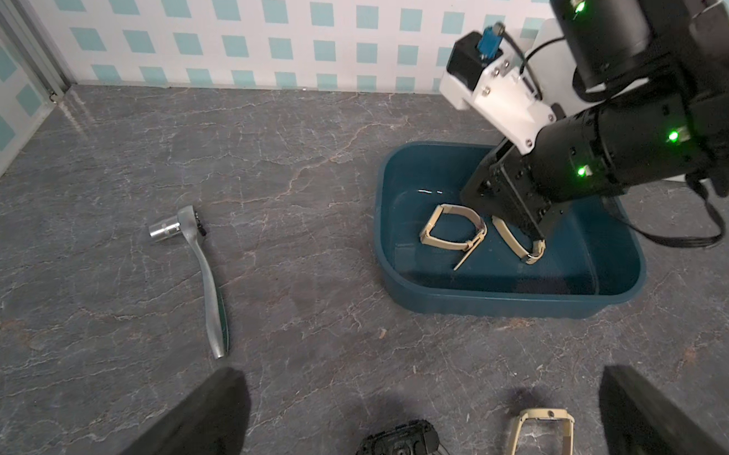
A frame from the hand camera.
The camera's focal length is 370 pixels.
> The surface at (x=257, y=83) is how far from the camera?
A) 40.0cm B) 116.2cm C) 57.1cm D) 81.5cm
C
> Of the surface at (x=326, y=16) and the surface at (x=674, y=254), which is a longer way from the camera?
A) the surface at (x=674, y=254) B) the surface at (x=326, y=16)
B
> From the camera's point of view, is the surface at (x=132, y=439) or the surface at (x=307, y=269) farther away?
A) the surface at (x=132, y=439) B) the surface at (x=307, y=269)
B
> Calculate the distance from the surface at (x=307, y=269) to the surface at (x=481, y=198).
A) 10.4cm B) 18.0cm
B
> I need to know if the surface at (x=717, y=316) is closer than 16cm to the camera.
A) No B) Yes
A
> I want to know how far the surface at (x=132, y=439) is from the surface at (x=257, y=83).
A) 14.1cm B) 24.7cm C) 43.2cm
C
> Is the surface at (x=481, y=198) less than 60cm out from the lens?
A) No B) Yes
B
> Let me check the distance from the surface at (x=674, y=254) to the surface at (x=717, y=316).
A) 3.5cm B) 13.6cm C) 6.9cm D) 26.8cm
C
